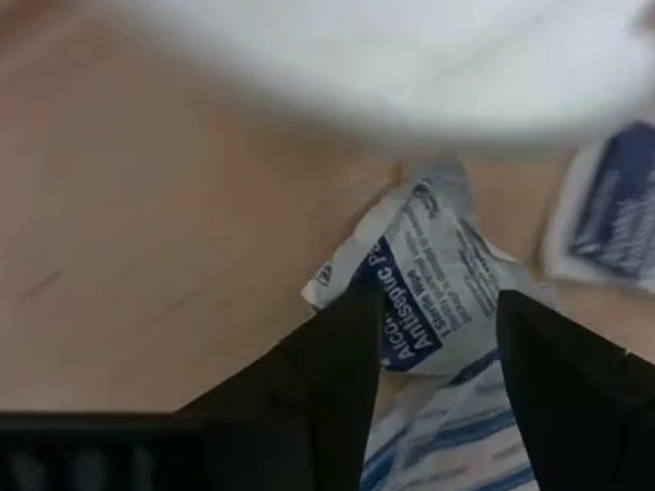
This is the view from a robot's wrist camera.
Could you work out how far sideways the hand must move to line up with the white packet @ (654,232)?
Right: 5.2cm
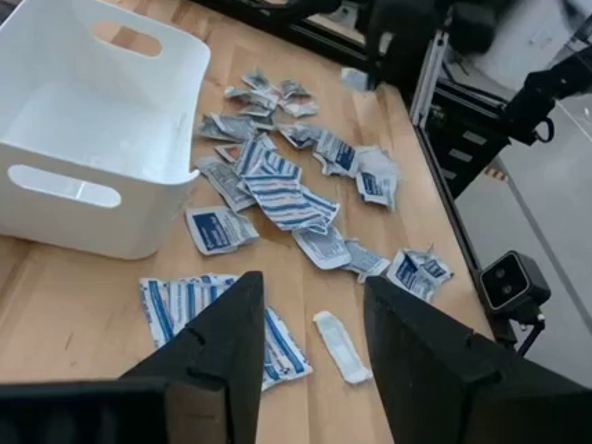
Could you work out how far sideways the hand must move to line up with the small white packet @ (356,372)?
Right: 4.3cm
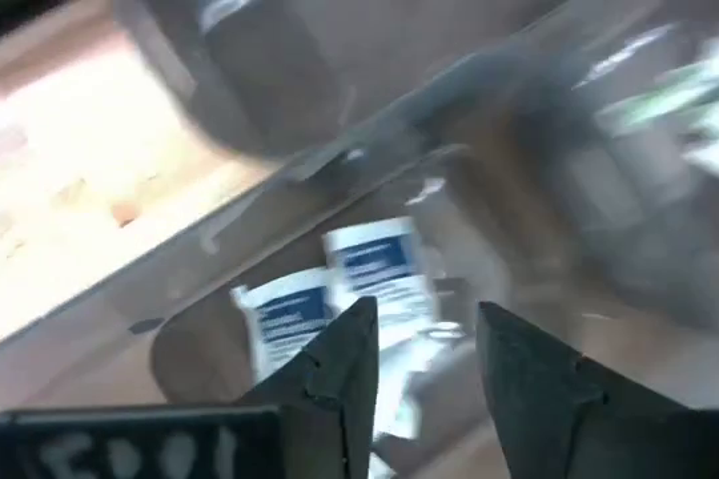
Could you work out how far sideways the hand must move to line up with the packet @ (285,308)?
Left: 5.5cm
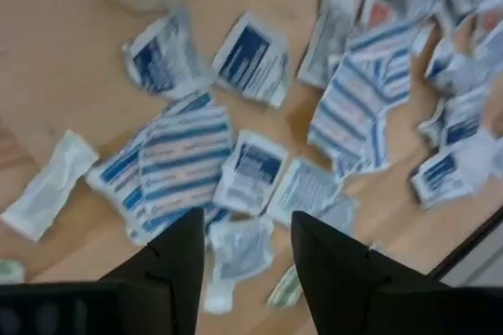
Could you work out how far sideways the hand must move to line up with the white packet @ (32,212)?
Left: 11.1cm
